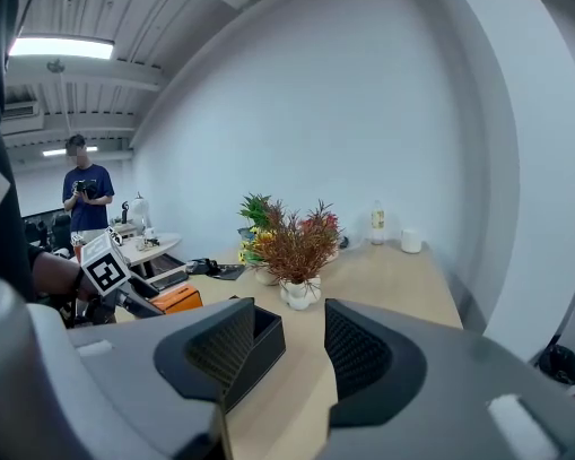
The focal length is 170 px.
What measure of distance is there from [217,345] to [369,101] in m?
1.043

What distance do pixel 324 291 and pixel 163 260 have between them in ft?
10.178

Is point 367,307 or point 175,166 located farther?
point 175,166

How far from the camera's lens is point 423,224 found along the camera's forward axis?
0.716m

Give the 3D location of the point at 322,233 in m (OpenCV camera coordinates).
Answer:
(0.078, 0.008, 0.376)

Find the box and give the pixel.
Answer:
[253, 344]

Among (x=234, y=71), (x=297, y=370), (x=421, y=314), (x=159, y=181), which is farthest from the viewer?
(x=159, y=181)

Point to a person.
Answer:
[87,197]

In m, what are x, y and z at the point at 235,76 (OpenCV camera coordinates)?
(-0.432, -1.229, 1.044)

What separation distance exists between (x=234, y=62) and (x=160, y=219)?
248.9 cm

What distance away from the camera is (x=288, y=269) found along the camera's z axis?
396 mm

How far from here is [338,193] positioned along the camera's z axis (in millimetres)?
910

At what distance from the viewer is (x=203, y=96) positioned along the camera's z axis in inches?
50.44

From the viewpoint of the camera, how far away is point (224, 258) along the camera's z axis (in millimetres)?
807

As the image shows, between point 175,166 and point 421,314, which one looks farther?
point 175,166

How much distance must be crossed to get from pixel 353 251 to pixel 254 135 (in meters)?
1.006

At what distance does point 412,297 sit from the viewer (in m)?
0.383

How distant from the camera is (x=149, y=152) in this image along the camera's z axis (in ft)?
7.317

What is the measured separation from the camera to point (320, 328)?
1.160 feet
